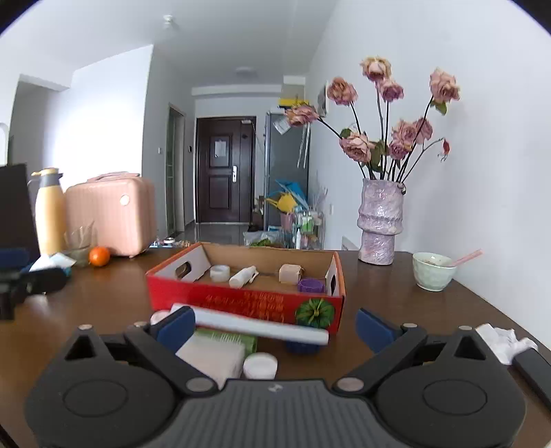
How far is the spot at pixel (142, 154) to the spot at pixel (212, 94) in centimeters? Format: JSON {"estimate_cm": 246}
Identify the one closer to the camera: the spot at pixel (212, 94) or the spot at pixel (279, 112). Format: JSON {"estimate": "spot at pixel (279, 112)"}
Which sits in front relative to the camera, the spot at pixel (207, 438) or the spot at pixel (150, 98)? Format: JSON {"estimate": "spot at pixel (207, 438)"}
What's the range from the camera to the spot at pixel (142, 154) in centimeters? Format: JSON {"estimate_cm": 254}
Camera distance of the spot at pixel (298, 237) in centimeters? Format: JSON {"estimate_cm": 233}
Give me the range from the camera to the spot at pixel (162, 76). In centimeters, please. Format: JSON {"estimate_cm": 263}
